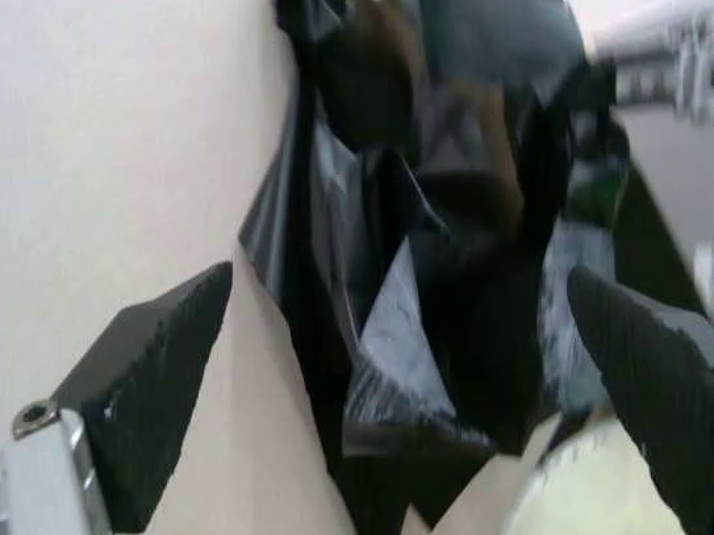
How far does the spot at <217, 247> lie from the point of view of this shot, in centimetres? about 33.8 cm
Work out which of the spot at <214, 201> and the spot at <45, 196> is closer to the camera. the spot at <45, 196>
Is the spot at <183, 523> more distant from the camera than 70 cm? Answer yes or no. no
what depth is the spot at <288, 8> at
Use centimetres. about 35.6 cm
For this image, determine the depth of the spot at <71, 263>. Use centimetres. about 28.2 cm
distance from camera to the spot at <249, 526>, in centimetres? about 34.8 cm
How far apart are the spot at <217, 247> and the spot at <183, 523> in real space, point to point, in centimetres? about 16.0 cm
